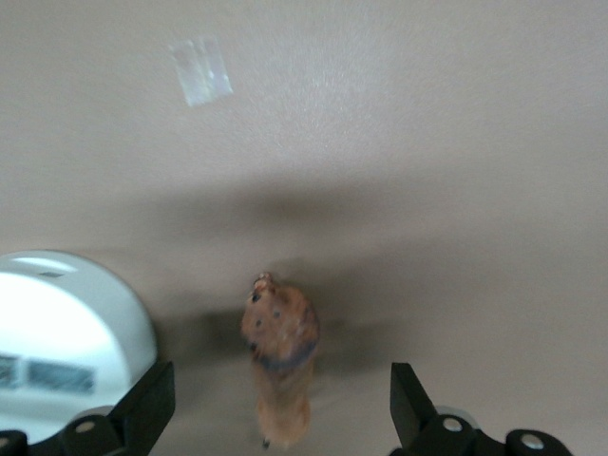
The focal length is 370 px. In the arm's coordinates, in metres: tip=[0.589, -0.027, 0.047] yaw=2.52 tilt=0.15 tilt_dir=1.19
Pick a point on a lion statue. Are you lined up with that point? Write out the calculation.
Lion statue: pixel (281, 361)
Where the gripper would land: (283, 371)
Gap right in the image ≈ 0.001 m
Gap up in the image ≈ 0.016 m
Image right, in the arm's axes = (cos(yaw), sin(yaw)) = (cos(2.52), sin(2.52)) = (-0.813, 0.582)
Image up, in the arm's axes = (-sin(yaw), cos(yaw)) = (-0.582, -0.813)
Move = gap right * image right + gap up * image up = 0.001 * (-0.813, 0.582) + 0.016 * (-0.582, -0.813) = (-0.010, -0.012) m
New position = tip + move = (0.589, -0.027) + (-0.010, -0.012) = (0.579, -0.039) m
Length of the move = sqrt((-0.010)^2 + (-0.012)^2) = 0.016 m
Lined up (within 0.02 m)? 0.016 < 0.02, so yes
